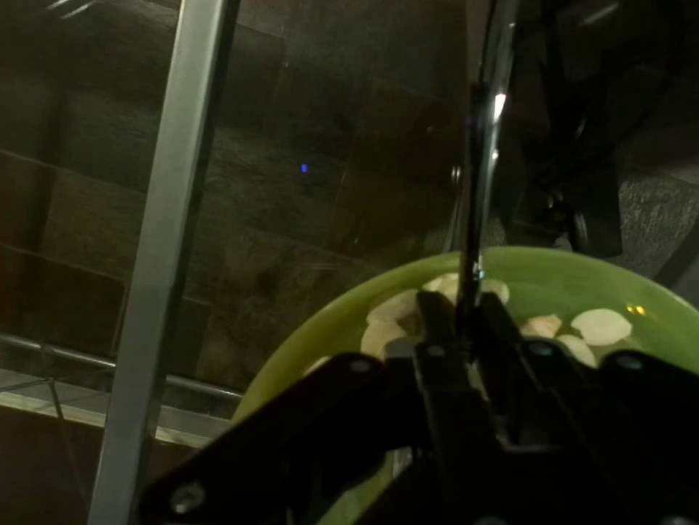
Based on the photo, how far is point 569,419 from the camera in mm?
94

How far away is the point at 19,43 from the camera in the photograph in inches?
34.27

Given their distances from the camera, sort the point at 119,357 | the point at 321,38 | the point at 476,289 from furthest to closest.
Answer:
the point at 321,38
the point at 119,357
the point at 476,289

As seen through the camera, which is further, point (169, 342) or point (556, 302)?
point (169, 342)

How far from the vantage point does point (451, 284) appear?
0.167 metres

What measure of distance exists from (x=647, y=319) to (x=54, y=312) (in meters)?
0.987

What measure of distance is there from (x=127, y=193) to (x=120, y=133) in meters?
0.097

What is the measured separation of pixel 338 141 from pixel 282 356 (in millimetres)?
759

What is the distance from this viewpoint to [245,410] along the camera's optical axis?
16.5cm

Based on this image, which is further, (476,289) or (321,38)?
(321,38)

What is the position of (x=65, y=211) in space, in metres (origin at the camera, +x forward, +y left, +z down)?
(0.913, 0.477, -0.085)

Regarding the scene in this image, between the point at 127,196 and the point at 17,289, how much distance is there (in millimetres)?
258

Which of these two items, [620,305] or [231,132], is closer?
[620,305]

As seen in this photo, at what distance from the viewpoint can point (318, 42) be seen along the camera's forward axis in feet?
2.830

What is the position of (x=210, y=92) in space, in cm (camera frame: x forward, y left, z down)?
(19.2, 4.9, -6.0)

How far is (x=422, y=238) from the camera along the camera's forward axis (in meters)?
0.912

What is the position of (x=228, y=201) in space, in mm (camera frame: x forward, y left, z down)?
(909, 204, -103)

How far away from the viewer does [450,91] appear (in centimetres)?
86.9

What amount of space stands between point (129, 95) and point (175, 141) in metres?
0.779

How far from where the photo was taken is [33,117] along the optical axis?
0.889 meters

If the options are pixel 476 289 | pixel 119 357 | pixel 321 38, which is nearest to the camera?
pixel 476 289

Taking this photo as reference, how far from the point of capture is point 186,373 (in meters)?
0.962

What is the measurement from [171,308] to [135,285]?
0.016m
